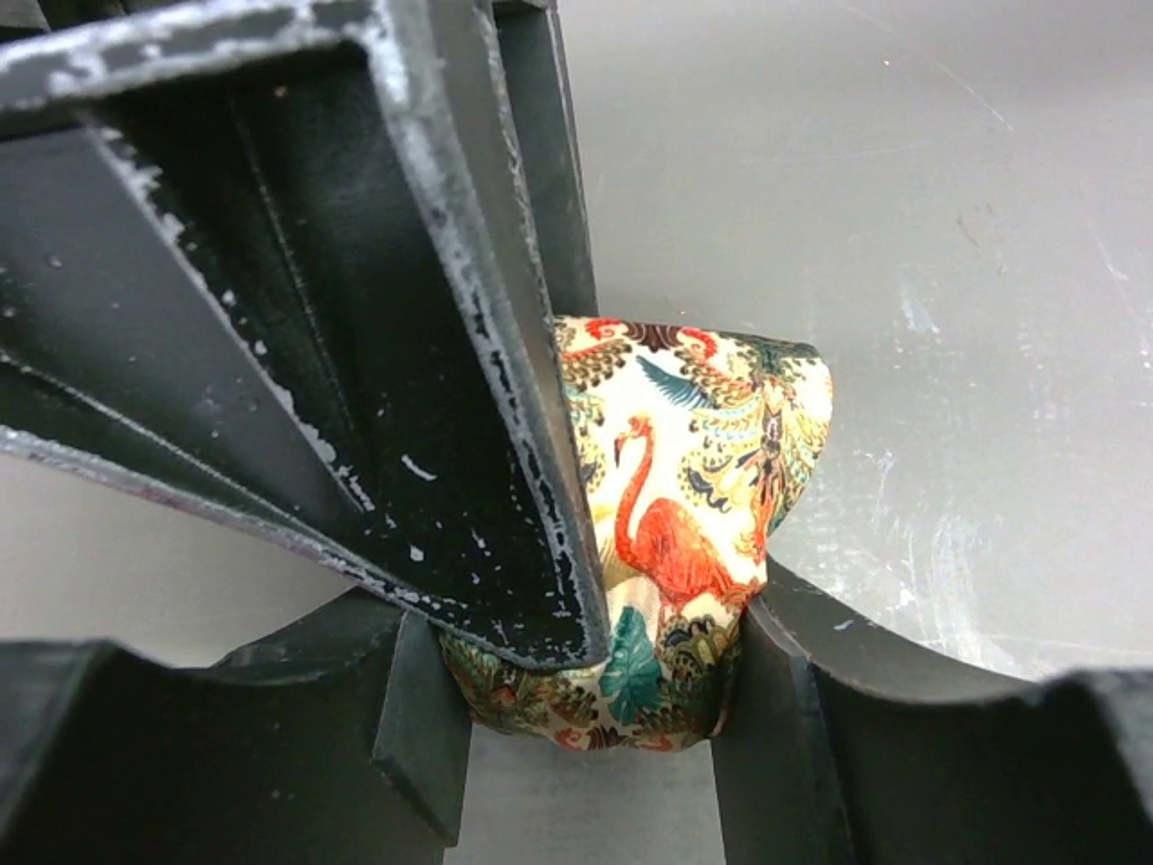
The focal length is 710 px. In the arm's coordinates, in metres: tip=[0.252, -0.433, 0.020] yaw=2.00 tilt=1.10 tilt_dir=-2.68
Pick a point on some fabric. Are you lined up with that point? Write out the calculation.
Fabric: pixel (703, 427)
Going straight down, the gripper lands at: (590, 524)
Offset right in the image ~ 0.018 m
Offset up in the image ~ 0.006 m
Image right, in the arm's axes = (cos(yaw), sin(yaw)) = (cos(2.00), sin(2.00)) = (-0.416, 0.909)
Image up, in the arm's axes = (-sin(yaw), cos(yaw)) = (-0.909, -0.416)
Move = offset right * image right + offset up * image up = 0.018 * (-0.416, 0.909) + 0.006 * (-0.909, -0.416) = (-0.013, 0.014) m
Goal = tip + move = (0.252, -0.433) + (-0.013, 0.014) = (0.239, -0.419) m
Length of the move = sqrt((-0.013)**2 + 0.014**2) = 0.019 m
Lined up (within 0.02 m)? 0.019 < 0.02, so yes
